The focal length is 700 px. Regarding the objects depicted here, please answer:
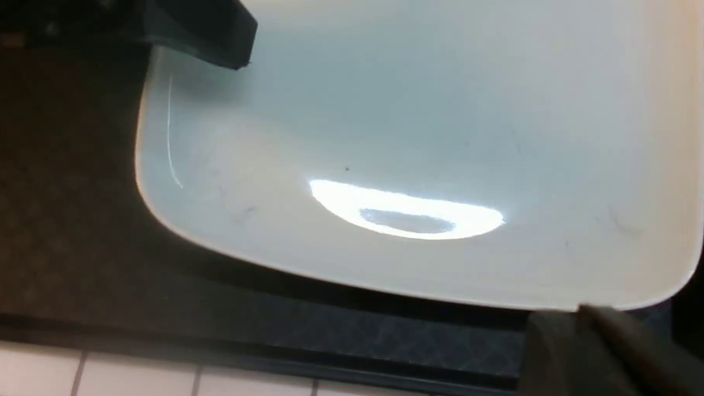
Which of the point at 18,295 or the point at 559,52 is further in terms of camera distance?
the point at 559,52

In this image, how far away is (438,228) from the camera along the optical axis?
310mm

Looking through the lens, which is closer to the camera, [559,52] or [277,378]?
[277,378]

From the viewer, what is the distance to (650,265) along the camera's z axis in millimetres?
309

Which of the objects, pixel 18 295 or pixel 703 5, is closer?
pixel 18 295

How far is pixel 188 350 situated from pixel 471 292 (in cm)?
12.1

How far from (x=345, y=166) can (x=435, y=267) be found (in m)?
0.06

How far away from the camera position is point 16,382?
0.29 meters

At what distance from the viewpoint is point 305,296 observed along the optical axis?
30.0 cm

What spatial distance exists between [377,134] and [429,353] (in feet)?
0.32

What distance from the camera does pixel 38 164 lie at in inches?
12.04

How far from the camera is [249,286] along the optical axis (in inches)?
11.78

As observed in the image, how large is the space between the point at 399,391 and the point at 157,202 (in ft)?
0.43

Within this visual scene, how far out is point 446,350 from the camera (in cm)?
29.8

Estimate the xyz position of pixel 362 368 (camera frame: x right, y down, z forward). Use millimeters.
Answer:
(4, 71, 293)

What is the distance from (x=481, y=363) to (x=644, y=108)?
0.460 ft

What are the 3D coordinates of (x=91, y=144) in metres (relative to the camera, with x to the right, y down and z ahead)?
(-0.117, -0.024, 0.310)

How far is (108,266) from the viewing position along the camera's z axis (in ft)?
0.97

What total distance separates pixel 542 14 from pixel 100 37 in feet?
0.68

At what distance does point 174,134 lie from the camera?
313 millimetres

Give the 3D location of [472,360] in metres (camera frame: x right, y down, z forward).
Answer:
(0.050, 0.068, 0.298)
